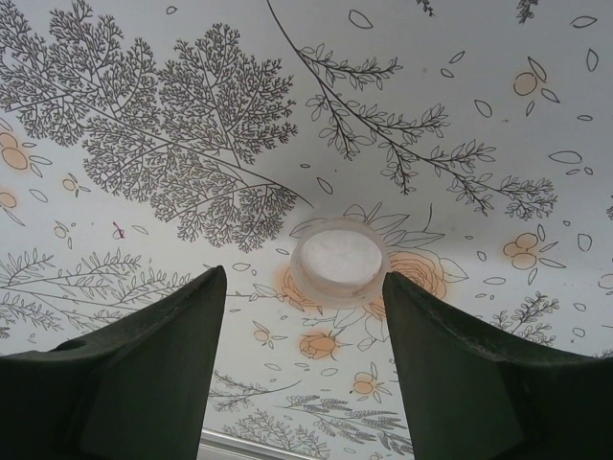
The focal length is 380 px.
pixel (598, 159) depth value:
13.3 centimetres
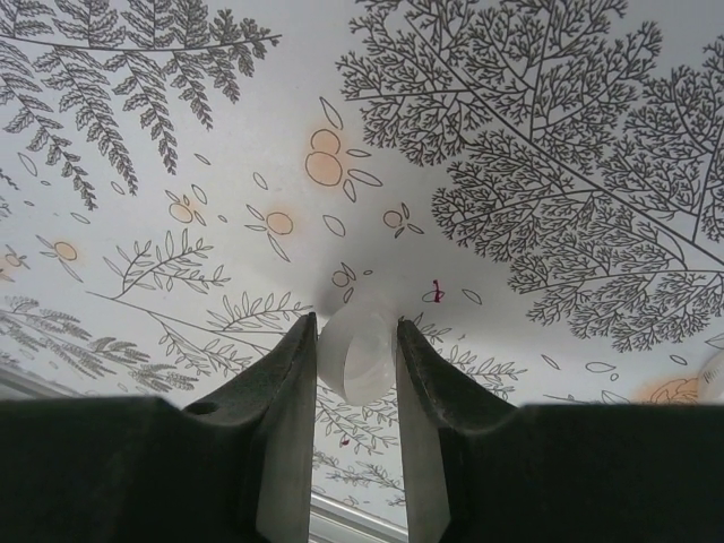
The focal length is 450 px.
pixel (583, 345) depth value:
14.1 centimetres
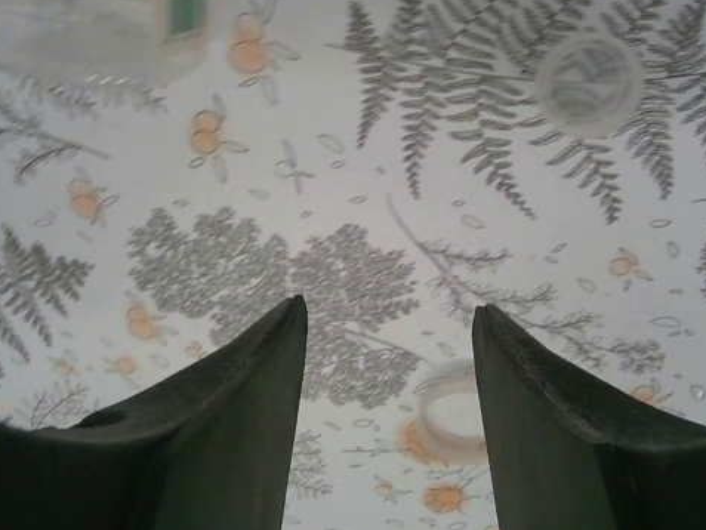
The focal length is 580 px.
pixel (606, 335) depth value:
22.9 centimetres
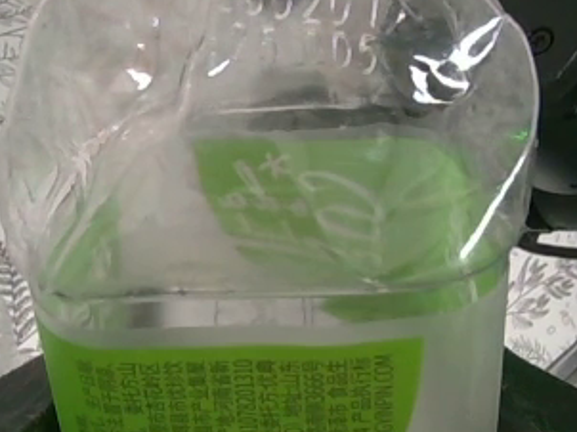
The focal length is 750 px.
pixel (333, 429) depth value:
7.3 centimetres
